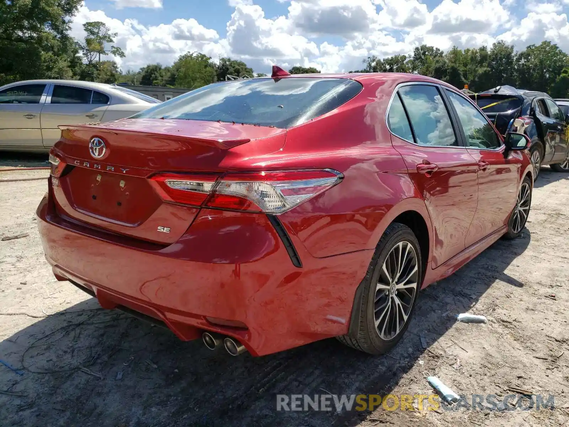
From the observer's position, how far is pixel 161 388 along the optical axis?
2402mm

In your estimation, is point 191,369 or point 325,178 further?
point 191,369

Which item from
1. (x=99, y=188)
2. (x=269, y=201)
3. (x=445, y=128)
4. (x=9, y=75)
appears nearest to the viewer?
(x=269, y=201)

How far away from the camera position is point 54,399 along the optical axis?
229 cm

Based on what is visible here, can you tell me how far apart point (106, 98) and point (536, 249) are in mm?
7871

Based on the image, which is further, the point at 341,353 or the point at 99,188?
the point at 341,353

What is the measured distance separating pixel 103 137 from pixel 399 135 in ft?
5.51

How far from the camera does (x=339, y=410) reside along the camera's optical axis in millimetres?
2283

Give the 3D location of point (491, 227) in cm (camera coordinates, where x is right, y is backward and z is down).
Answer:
(187, -415, 12)

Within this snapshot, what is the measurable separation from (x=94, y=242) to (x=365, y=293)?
139 cm

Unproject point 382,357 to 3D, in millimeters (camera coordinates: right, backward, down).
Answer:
(587, -2752, 861)

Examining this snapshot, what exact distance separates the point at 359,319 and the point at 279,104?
1.27m

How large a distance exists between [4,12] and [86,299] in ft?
78.4

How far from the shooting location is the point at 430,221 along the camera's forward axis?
2926 millimetres

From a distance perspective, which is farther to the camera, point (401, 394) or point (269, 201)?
point (401, 394)

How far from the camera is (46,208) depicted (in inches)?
104

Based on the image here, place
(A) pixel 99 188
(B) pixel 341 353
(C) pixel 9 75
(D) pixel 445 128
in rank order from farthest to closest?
(C) pixel 9 75 → (D) pixel 445 128 → (B) pixel 341 353 → (A) pixel 99 188

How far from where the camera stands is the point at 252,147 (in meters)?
2.03

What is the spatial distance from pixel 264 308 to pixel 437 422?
1.06 meters

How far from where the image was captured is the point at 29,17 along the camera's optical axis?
23984 millimetres

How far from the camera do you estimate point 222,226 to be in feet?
6.27

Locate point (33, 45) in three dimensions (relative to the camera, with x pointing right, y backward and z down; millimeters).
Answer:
(-13268, -24266, -8892)

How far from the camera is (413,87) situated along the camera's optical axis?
10.5ft
